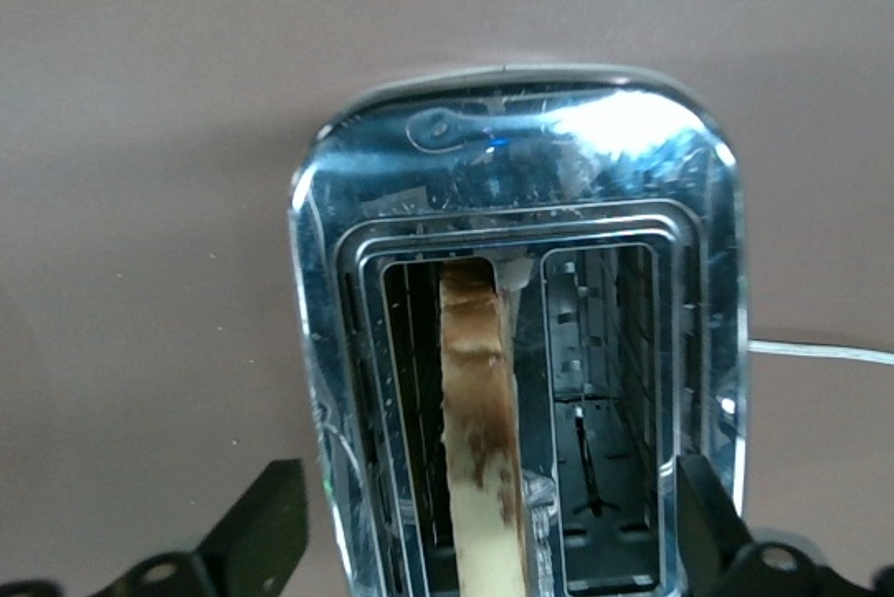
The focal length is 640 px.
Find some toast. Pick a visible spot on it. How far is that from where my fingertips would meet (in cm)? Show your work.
Where the fingertips would meet: pixel (490, 470), depth ≈ 16.4 cm
Toast: pixel (476, 402), depth ≈ 17.2 cm
Ahead = object depth - fingertip depth = 17.2 - 16.4 = 0.8 cm
Right of the fingertips ≈ -0.4 cm
Down from the fingertips ≈ -1.5 cm
Straight-line distance = sqrt(ahead^2 + right^2 + down^2) = sqrt(0.8^2 + (-0.4)^2 + (-1.5)^2) = 1.7 cm
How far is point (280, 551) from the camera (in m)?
0.135
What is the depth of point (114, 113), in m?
0.367
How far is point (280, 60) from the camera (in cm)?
36.3
